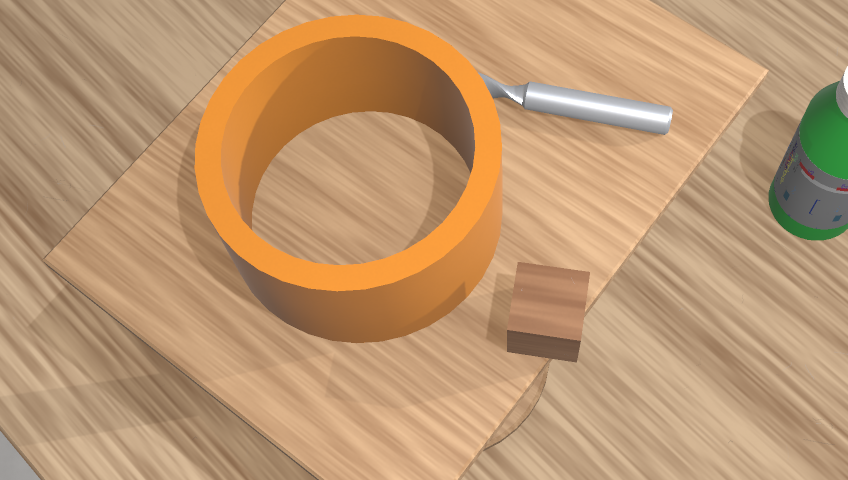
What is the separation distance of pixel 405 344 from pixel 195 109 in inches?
4.51

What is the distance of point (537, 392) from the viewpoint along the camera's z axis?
590mm

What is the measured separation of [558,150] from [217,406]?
27.3cm

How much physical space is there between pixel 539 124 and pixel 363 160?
0.06m

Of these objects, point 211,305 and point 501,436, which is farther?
point 501,436

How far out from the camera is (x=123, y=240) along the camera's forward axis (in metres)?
0.41

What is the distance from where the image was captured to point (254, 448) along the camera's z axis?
1.956 ft

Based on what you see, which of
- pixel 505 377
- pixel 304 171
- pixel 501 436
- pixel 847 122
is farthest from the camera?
pixel 501 436

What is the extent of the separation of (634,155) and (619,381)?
0.715 feet

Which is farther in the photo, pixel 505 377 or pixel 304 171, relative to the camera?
pixel 304 171

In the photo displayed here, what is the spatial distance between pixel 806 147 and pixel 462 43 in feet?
0.69

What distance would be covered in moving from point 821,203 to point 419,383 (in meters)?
0.29

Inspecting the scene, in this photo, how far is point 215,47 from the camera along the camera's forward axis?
2.254 ft

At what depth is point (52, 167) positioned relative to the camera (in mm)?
664

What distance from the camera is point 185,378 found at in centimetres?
61.2

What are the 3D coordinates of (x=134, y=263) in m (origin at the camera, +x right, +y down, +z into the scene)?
(-0.096, 0.008, 0.401)

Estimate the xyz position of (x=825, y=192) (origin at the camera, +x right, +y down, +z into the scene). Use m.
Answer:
(0.189, -0.022, 0.570)

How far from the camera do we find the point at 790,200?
23.55 inches

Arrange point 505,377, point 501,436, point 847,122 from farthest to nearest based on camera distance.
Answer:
point 501,436, point 847,122, point 505,377

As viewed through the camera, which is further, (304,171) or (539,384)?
(539,384)

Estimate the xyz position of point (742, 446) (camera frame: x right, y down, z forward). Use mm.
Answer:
(153, 99, 582)

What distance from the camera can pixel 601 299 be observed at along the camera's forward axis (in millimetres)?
615

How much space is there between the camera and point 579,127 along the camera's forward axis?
41.0 centimetres
